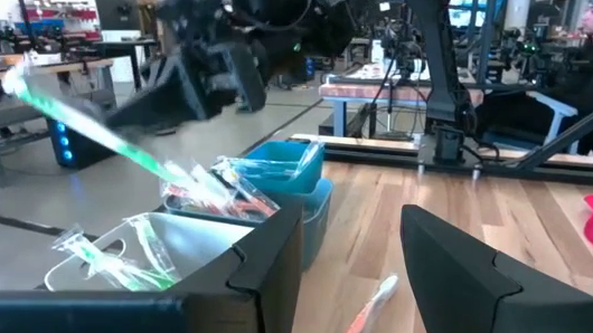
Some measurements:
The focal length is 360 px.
Q1. Assess if the surface at (432, 322) is at a larger distance from the camera than the surface at (407, 286).
A1. No

Q2. between the surface at (481, 30) and the surface at (76, 105) which is further from camera
A2. the surface at (481, 30)

Q3. Which of these is closer to the viewer: the surface at (276, 304) or the surface at (176, 17)?
A3. The surface at (276, 304), I think.

Q4. Along the viewing direction, how far away is the surface at (168, 217) in centimetres?
A4. Looks like 43.6 cm.

Q5. Estimate, in the real 3D scene, the distance from the surface at (432, 322) to the surface at (76, 105). Report lengths in centimetres.
A5. Close to 29.8 cm.

